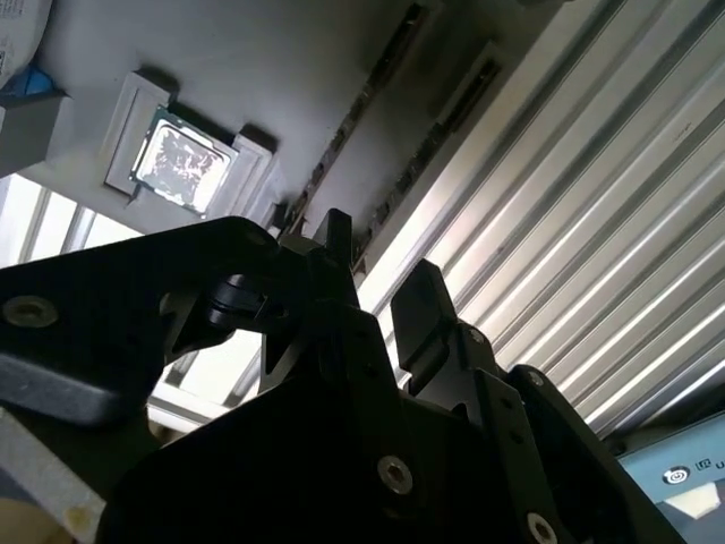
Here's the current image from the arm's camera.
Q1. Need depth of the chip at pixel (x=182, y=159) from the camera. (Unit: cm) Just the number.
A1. 19.5

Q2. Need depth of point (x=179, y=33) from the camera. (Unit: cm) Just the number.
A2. 18.1

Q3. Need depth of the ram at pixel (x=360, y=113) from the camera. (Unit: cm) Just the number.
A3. 18.7

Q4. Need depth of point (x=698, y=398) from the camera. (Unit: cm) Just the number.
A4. 30.5

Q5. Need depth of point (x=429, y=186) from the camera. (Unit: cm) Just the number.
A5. 22.3

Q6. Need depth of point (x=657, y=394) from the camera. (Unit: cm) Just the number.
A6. 30.2

